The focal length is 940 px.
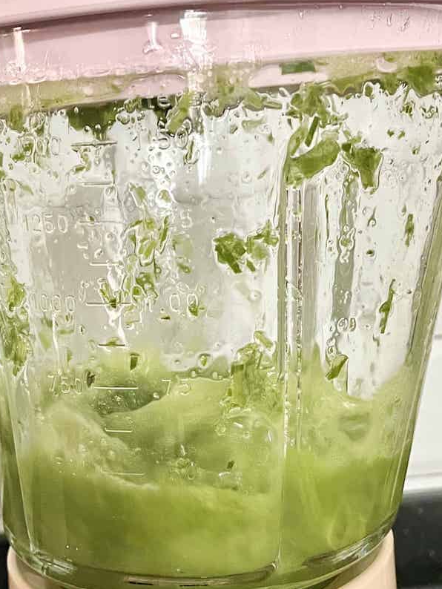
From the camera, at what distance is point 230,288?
0.37 metres

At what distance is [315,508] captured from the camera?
1.29ft

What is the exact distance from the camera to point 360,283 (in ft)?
1.29

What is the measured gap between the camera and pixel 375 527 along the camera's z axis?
16.5 inches

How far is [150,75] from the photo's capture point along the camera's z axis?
1.11 feet

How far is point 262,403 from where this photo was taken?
382 mm

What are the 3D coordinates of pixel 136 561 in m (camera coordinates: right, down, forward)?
(-0.03, 0.11, 0.38)

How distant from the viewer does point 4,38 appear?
0.34 m

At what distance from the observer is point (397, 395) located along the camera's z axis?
0.42 m

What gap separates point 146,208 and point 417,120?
4.5 inches

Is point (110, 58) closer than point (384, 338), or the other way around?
point (110, 58)

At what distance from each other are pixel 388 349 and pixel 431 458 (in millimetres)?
343

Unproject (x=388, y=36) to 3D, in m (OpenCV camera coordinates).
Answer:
(0.06, -0.09, 0.34)

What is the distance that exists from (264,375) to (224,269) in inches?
1.9

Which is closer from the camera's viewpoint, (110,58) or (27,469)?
(110,58)

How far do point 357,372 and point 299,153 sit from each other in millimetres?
101

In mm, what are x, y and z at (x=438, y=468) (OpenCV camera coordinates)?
(167, 134, 730)

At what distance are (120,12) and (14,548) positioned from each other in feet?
0.82

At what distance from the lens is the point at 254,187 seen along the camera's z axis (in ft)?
1.19

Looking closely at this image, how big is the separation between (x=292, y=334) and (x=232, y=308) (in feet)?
0.09
